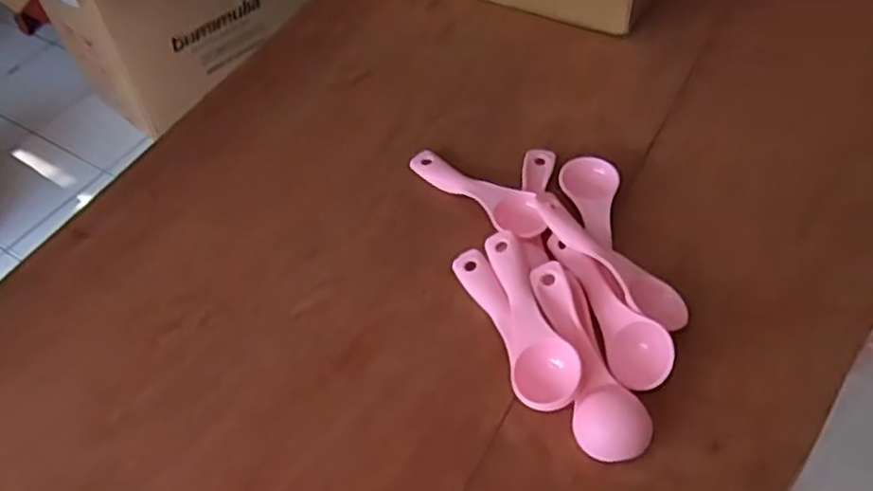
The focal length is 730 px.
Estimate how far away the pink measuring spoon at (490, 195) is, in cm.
47.8
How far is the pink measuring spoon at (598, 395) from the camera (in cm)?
39.5
